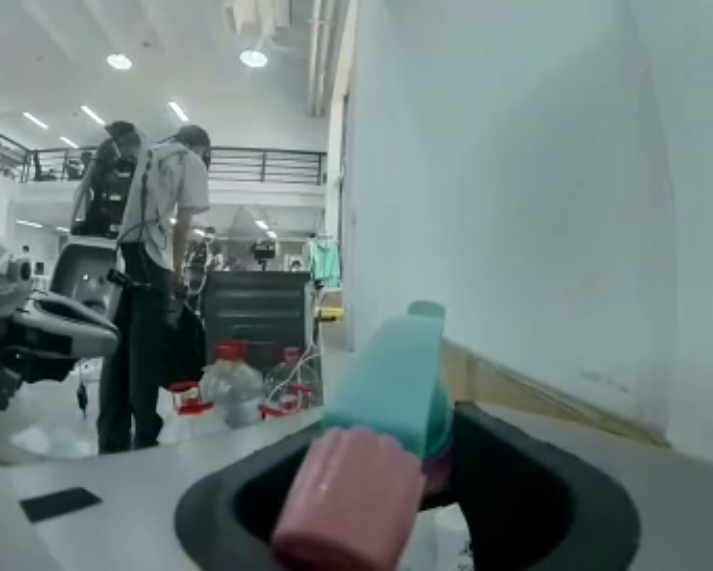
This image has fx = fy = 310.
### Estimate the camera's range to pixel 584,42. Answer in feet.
~0.7 ft

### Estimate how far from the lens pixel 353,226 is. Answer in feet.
~6.6 ft

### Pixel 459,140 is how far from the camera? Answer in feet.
~1.8 ft

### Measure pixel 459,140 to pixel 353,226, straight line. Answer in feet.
~4.9 ft

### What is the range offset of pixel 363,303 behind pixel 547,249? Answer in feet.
~4.2 ft

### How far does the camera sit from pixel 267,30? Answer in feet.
~13.0 ft

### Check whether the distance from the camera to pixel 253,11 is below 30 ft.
yes

